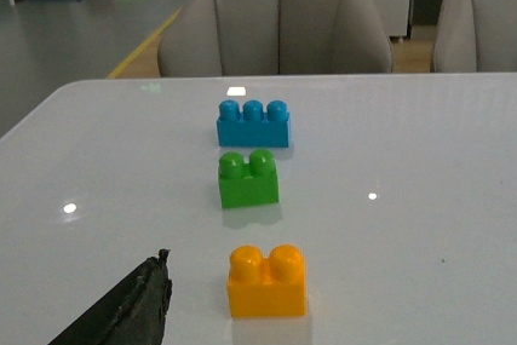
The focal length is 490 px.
Aligning with the block at (266, 288). Lateral correction? Vertical correction? No need to be exact.
Answer: Left: 4 centimeters / down: 22 centimeters.
What forward distance along the tool axis separates the fingertips from the block at (266, 288)? No need to be exact.
Answer: 20 centimeters.
